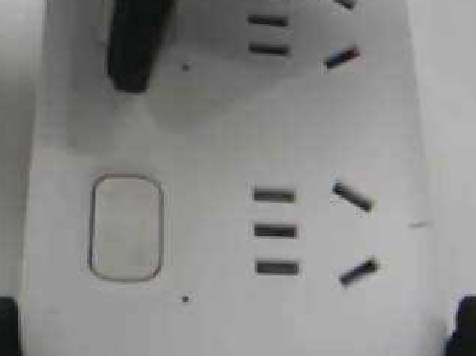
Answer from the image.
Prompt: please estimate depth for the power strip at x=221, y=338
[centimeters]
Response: Maybe 11.2 centimeters.

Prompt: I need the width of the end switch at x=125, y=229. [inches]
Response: About 0.4 inches across.

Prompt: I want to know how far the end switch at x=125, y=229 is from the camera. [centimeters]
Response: 11.6 centimeters.

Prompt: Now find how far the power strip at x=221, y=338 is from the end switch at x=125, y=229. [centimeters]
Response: They're about 2.3 centimeters apart.

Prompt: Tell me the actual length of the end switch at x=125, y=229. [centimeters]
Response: It measures roughly 1.7 centimeters.

